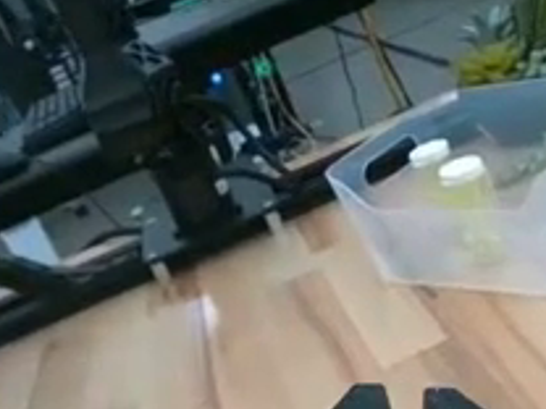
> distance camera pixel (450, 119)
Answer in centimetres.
62.7 cm, roughly.
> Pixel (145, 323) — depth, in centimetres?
66.6 cm from the camera.
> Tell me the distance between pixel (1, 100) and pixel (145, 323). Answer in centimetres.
roughly 24.5 cm
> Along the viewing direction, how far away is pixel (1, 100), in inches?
Close to 18.8 in.
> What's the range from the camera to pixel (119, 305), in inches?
About 28.8 in.
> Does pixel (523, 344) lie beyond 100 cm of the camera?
Nope.
